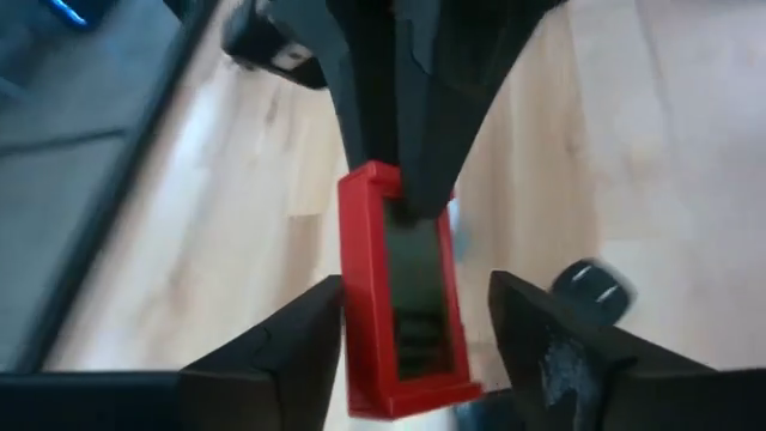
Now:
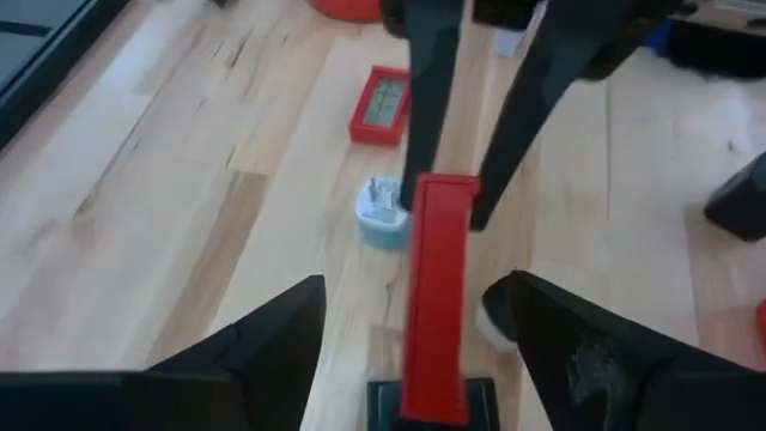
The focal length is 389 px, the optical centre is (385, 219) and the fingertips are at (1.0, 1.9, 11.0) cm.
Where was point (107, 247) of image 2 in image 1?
[198, 308]
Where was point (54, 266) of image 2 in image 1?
[162, 332]
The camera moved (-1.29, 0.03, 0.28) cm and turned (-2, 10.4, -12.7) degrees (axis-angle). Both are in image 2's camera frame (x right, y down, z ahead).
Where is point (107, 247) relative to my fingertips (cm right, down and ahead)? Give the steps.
In image 1: (198, 308)
Lens distortion: small, but the point shifts too little to triangulate reliably
Estimated depth ≈ 25.4 cm
Right of the camera ≈ -18.4 cm
Down from the camera ≈ 1.8 cm
Offset = (right, down, depth) - fingertips = (-18.4, 1.8, 25.4) - (1.0, 1.9, 11.0) = (-19.4, -0.1, 14.4) cm
Between the fingers? no
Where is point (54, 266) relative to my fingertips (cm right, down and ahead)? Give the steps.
In image 1: (162, 332)
Lens distortion: small, but the point shifts too little to triangulate reliably
Estimated depth ≈ 25.1 cm
Right of the camera ≈ -21.7 cm
Down from the camera ≈ 3.1 cm
Offset = (right, down, depth) - fingertips = (-21.7, 3.1, 25.1) - (1.0, 1.9, 11.0) = (-22.7, 1.2, 14.1) cm
Between the fingers? no
